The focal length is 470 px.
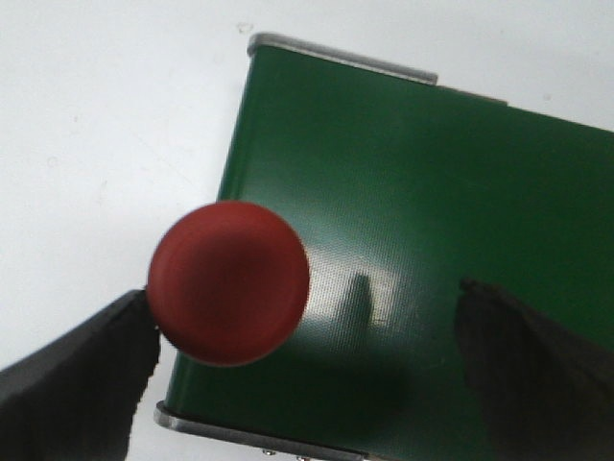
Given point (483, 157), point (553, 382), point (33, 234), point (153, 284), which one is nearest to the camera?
point (553, 382)

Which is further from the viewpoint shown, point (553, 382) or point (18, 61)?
point (18, 61)

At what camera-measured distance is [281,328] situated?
0.365 ft

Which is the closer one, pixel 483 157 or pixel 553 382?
pixel 553 382

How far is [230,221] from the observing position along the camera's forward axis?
0.371 ft

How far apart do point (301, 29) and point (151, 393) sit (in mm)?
215

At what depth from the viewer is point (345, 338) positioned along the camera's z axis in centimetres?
18.6

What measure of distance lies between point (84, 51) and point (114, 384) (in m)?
0.227

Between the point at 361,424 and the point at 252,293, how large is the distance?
3.94 inches

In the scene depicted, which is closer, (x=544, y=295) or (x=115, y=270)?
(x=544, y=295)

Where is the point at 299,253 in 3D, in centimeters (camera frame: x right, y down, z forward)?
(-0.2, 1.1, 11.6)

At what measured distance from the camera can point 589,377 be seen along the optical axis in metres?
0.071

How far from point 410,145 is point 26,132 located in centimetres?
20.2

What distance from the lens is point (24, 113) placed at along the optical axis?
0.837 ft

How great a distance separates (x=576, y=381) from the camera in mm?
72

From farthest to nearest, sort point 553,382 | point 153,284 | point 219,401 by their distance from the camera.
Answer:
point 219,401 → point 153,284 → point 553,382

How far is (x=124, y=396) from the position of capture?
94mm

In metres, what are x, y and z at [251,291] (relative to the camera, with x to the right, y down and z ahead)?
(-0.013, 0.019, 0.111)

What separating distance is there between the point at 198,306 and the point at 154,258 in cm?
1.6

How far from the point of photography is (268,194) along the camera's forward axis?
0.630ft

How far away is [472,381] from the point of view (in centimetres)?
10.6

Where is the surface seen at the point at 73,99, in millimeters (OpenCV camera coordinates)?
(-128, -60, 258)

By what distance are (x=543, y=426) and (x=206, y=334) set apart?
0.229 feet
